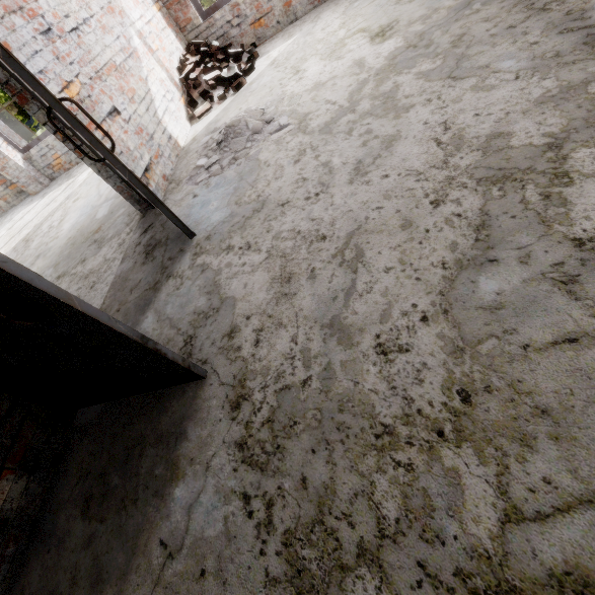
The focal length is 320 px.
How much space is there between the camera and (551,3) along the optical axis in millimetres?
2364

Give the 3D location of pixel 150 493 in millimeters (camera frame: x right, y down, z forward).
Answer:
(-762, 1013, 1693)

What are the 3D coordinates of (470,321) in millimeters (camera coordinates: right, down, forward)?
(749, 105, 1400)

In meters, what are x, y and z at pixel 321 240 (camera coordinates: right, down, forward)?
(0.16, -0.37, 2.13)

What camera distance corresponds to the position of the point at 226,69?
5.13m

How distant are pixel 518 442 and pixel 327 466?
2.32 feet

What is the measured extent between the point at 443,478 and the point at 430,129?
84.4 inches

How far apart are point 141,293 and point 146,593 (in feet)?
6.84

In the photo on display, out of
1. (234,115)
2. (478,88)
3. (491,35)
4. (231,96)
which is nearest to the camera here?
(478,88)

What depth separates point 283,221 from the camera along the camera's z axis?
2.45 metres

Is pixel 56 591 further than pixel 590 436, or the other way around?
pixel 56 591

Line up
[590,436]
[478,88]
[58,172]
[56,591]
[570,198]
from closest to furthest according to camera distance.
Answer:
1. [590,436]
2. [570,198]
3. [56,591]
4. [478,88]
5. [58,172]

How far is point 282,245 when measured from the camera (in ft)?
7.54

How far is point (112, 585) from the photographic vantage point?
1.52 m

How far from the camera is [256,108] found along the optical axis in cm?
379

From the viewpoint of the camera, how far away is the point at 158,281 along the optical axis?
2.84 m

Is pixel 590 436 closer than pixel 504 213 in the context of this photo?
Yes

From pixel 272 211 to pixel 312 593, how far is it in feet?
7.47

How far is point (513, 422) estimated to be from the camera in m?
1.14

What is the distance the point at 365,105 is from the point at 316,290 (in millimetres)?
1928

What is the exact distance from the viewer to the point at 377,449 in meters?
1.30

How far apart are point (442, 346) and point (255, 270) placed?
1.34 m
